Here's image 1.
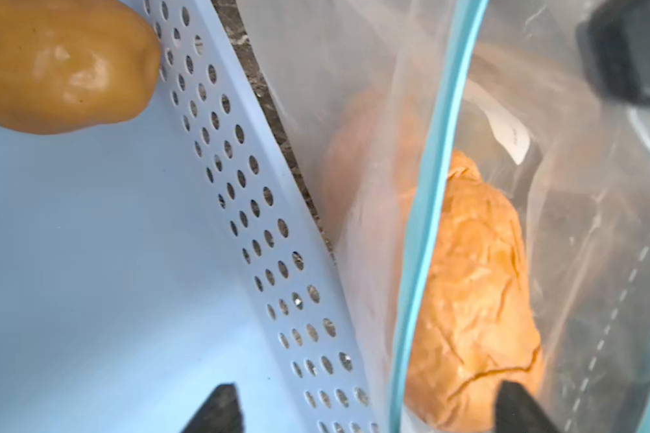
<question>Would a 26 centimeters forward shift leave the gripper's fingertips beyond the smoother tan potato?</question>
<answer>yes</answer>
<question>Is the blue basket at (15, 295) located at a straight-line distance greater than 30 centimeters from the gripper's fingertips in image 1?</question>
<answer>no</answer>
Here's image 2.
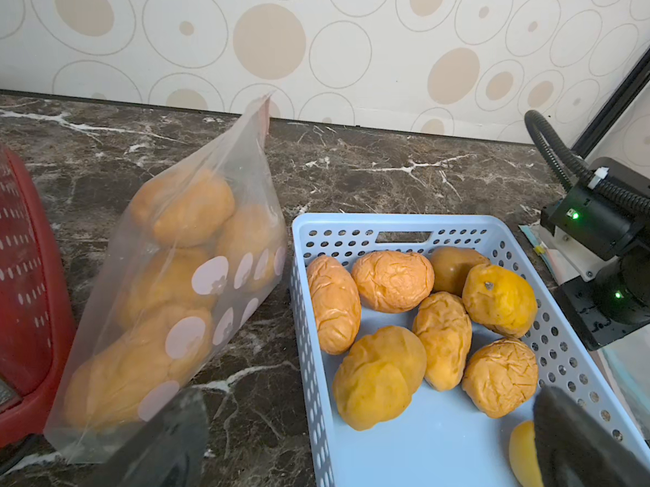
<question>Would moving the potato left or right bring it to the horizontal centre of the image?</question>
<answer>left</answer>
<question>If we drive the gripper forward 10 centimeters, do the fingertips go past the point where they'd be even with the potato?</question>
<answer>no</answer>
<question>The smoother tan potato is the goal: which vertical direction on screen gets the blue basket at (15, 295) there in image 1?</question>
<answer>up</answer>
